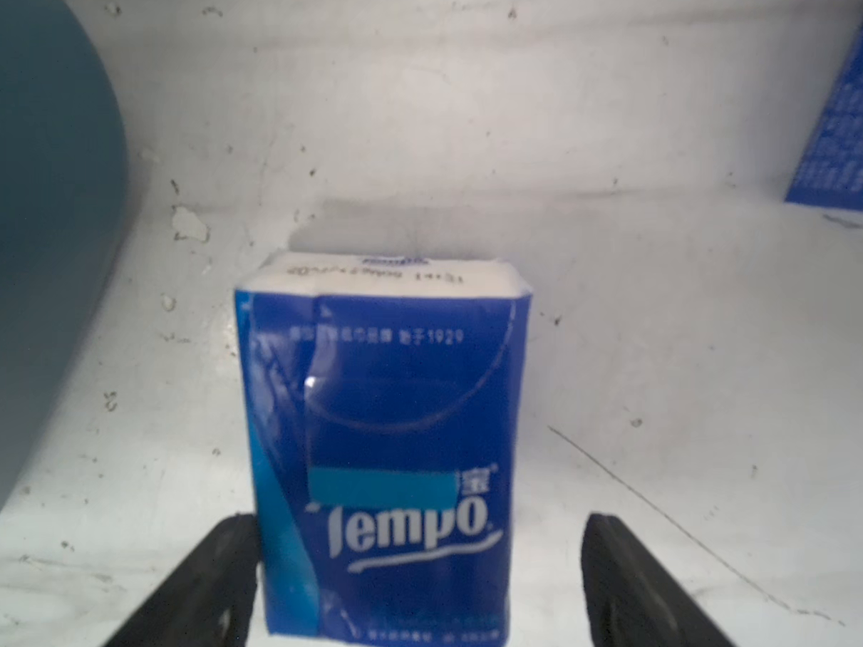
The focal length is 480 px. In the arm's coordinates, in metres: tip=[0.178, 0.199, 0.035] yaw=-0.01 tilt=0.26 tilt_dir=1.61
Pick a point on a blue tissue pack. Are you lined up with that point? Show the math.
Blue tissue pack: at (386, 449)
Spot straight below the gripper: (426, 543)
Error right in the picture ≈ -0.006 m
Error up in the picture ≈ 0.024 m
Picture right, in the arm's axes = (cos(yaw), sin(yaw)) = (cos(-0.01), sin(-0.01)) = (1.000, -0.010)
Picture up, in the arm's axes = (-sin(yaw), cos(yaw)) = (0.010, 1.000)
Move = error right × picture right + error up × picture up = -0.006 × (1.000, -0.010) + 0.024 × (0.010, 1.000) = (-0.006, 0.024) m
Target = tip + move = (0.178, 0.199) + (-0.006, 0.024) = (0.172, 0.223) m
Distance to move = √((-0.006)² + 0.024²) = 0.025 m
Lined up (within 0.02 m)? 0.025 ≥ 0.02, so no
